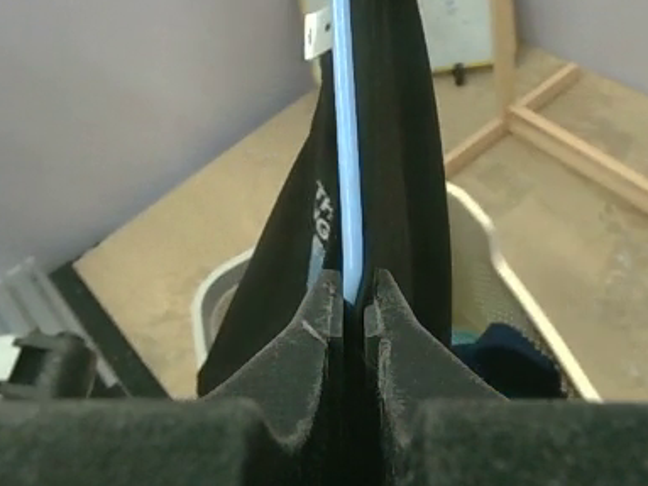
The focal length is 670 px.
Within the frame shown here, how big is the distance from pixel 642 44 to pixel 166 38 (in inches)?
24.36

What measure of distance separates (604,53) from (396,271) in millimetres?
854

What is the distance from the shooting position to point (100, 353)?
2.690 feet

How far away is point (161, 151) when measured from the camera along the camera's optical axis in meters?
0.958

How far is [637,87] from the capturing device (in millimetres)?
867

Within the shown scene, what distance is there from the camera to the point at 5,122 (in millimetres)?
806

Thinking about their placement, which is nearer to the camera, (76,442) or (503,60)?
(76,442)

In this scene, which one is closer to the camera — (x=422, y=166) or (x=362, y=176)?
(x=362, y=176)

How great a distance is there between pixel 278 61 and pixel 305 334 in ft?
3.100

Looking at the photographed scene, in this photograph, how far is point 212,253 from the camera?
87.4 cm

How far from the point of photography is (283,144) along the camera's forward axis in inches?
38.14

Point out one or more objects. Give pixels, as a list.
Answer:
- blue wire [344, 49]

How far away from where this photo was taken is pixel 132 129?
91.4 centimetres

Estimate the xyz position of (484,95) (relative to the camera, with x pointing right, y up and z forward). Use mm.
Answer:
(230, 211, 931)

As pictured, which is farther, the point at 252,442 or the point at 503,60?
the point at 503,60

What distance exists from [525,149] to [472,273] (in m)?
0.292

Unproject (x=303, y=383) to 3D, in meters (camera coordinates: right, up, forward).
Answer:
(-0.002, -0.018, 0.085)

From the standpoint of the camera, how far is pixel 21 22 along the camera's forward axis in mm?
757
